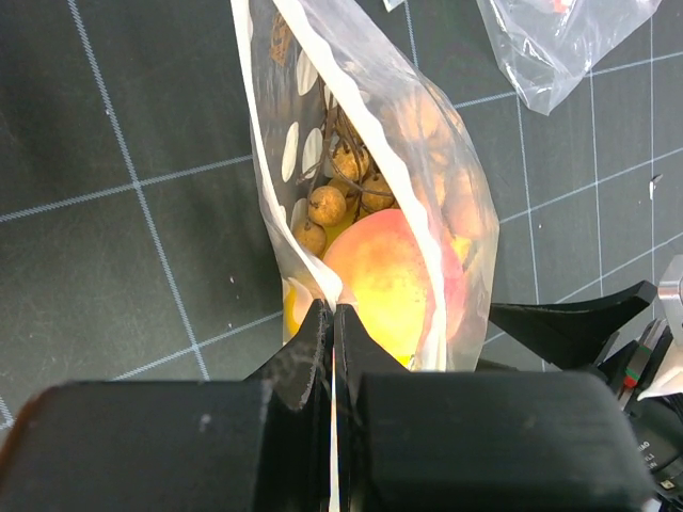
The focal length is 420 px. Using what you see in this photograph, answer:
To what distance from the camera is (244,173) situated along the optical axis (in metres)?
0.268

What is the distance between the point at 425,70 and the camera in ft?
1.043

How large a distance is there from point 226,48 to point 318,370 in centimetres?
23.4

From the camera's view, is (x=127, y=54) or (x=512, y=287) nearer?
(x=127, y=54)

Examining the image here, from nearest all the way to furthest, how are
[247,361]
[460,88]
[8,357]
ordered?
[8,357] → [247,361] → [460,88]

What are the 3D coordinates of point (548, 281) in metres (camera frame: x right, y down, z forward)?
(0.209, 0.023, 0.425)

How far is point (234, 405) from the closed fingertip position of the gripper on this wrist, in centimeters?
11.7

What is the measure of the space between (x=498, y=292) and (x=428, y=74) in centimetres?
20.5

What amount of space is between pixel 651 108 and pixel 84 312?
572 millimetres

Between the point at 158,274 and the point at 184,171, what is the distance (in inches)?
2.55

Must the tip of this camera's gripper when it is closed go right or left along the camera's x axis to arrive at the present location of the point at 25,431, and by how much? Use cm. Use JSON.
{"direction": "left", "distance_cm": 2.1}

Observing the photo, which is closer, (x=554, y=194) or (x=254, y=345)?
(x=254, y=345)

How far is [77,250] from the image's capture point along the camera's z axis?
0.764 ft

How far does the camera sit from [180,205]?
254 mm

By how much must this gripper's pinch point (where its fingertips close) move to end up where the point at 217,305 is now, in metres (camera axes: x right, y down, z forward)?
(-0.079, 0.013, 0.125)

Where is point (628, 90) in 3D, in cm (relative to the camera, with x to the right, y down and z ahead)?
(30.0, -17.7, 43.5)

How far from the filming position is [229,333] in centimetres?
28.1

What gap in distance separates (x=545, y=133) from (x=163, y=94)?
0.329 m

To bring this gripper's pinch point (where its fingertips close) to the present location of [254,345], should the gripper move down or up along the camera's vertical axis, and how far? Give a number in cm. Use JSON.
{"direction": "down", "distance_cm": 4.2}

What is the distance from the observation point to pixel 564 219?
42.1cm

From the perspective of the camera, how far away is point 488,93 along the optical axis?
34.9 centimetres

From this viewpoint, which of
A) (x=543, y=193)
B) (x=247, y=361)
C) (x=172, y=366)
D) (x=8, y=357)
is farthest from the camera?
(x=543, y=193)

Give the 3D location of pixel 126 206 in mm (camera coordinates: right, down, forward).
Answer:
(-125, -30, 240)

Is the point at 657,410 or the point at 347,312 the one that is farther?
the point at 657,410

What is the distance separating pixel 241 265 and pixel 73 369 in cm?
11.4

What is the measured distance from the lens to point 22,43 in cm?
20.8

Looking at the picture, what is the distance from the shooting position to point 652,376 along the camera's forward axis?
0.229 m
